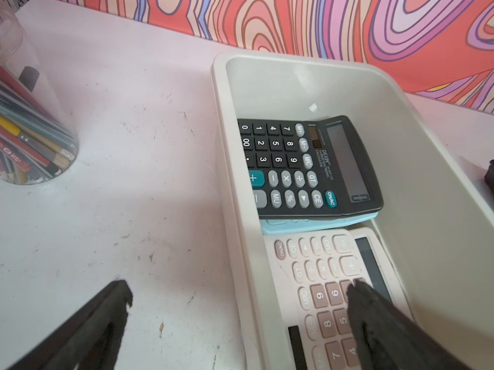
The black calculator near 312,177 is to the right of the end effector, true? yes
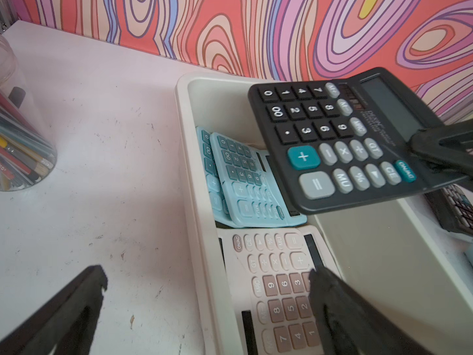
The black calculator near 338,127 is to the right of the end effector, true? yes
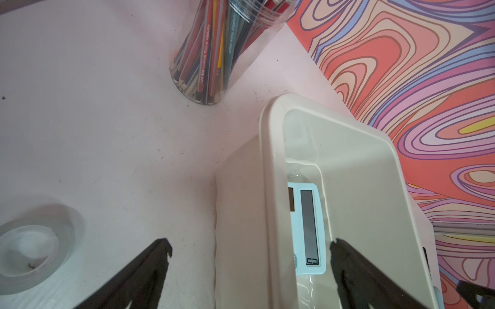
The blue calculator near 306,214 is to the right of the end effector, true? yes
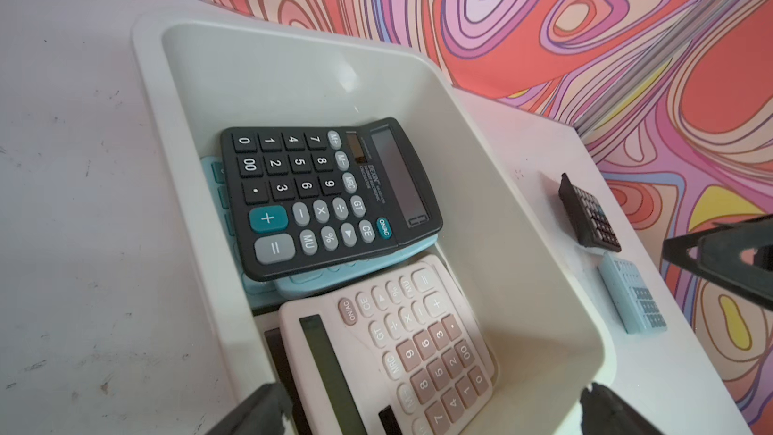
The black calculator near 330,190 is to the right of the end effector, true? no
